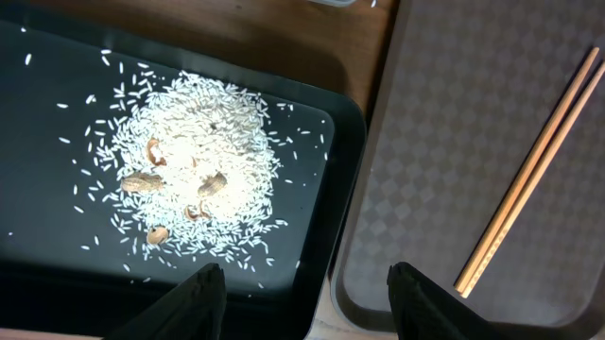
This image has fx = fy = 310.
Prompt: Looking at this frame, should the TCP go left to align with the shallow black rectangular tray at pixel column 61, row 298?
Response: yep

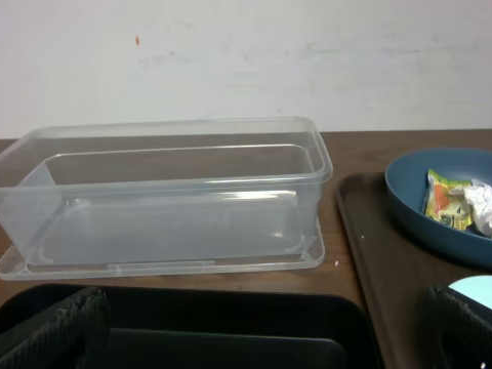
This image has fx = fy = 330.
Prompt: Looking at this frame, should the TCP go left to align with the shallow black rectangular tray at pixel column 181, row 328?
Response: yep

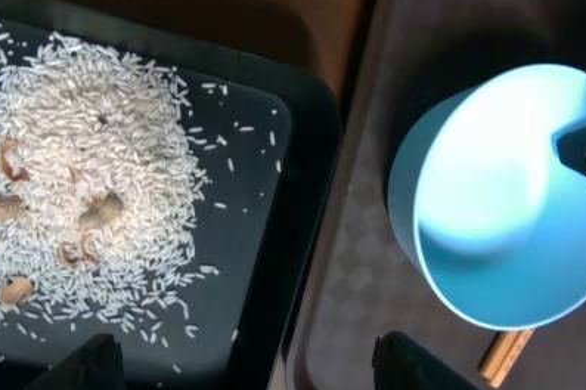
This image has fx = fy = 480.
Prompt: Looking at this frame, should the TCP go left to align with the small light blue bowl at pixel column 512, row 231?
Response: nope

